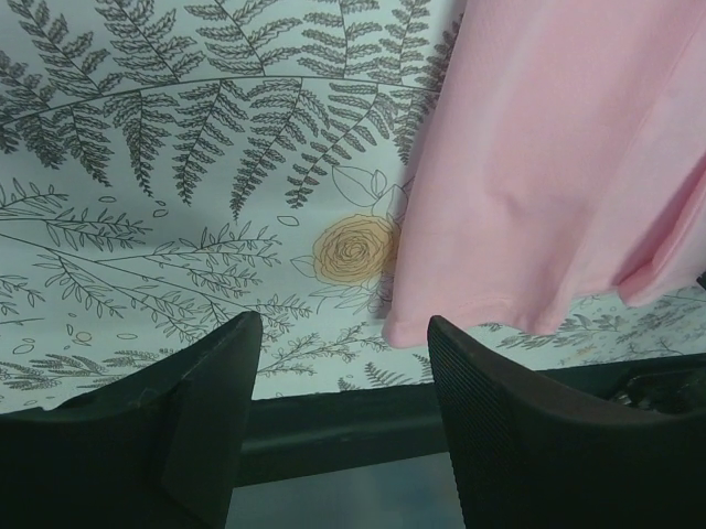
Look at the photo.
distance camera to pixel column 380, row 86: 14.1 cm
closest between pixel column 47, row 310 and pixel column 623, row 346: pixel column 47, row 310
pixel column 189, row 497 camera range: 8.4 cm
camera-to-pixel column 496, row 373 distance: 9.0 cm
